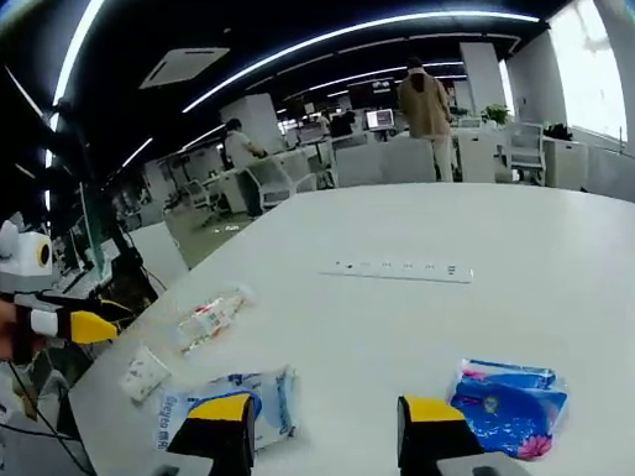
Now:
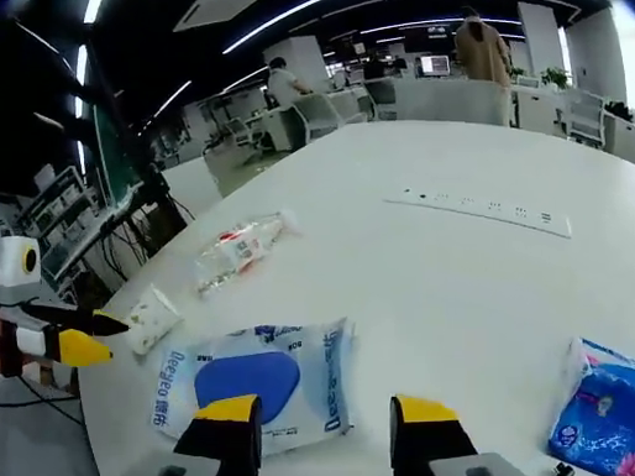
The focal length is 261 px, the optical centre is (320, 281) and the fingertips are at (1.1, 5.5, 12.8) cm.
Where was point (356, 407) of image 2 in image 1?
[299, 421]
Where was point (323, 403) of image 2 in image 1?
[277, 419]
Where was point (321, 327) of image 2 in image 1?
[273, 371]
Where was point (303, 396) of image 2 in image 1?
[264, 417]
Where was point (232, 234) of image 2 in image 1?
[204, 307]
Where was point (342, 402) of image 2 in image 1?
[288, 416]
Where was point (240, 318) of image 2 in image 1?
[215, 371]
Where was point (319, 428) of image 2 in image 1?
[275, 434]
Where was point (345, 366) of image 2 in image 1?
[289, 396]
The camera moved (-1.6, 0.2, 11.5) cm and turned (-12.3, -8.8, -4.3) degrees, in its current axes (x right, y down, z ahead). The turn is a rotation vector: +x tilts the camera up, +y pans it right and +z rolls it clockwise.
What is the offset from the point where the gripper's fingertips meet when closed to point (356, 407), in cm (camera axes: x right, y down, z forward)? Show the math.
Match in image 1: (299, 421)
Lens distortion: too large to triangulate
Estimated depth ~ 18.2 cm
Right of the camera ~ 2.8 cm
Down from the camera ~ 9.7 cm
Offset = (right, down, depth) - fingertips = (2.8, 9.7, 18.2) - (1.1, 5.5, 12.8) = (1.7, 4.2, 5.4) cm
Would the fingertips close on that exact spot? no
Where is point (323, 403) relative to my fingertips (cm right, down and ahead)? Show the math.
Match in image 1: (277, 419)
Lens distortion: too large to triangulate
Estimated depth ~ 17.8 cm
Right of the camera ~ 0.2 cm
Down from the camera ~ 9.1 cm
Offset = (right, down, depth) - fingertips = (0.2, 9.1, 17.8) - (1.1, 5.5, 12.8) = (-0.9, 3.6, 5.0) cm
Would the fingertips close on that exact spot? no
